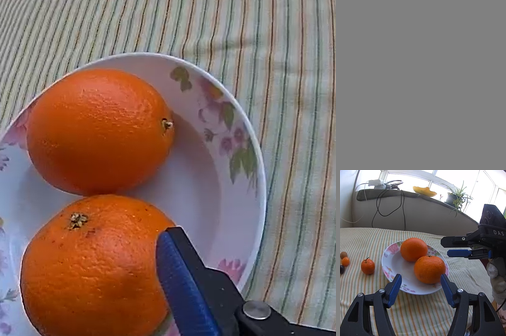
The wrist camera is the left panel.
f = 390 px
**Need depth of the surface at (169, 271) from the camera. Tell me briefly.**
About 10.6cm from the camera.

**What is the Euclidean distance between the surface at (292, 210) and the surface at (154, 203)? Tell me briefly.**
Roughly 7.3cm in a straight line.

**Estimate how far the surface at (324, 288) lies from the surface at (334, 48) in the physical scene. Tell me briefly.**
Estimated: 12.2cm.

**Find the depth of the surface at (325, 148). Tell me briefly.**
18.2cm from the camera.

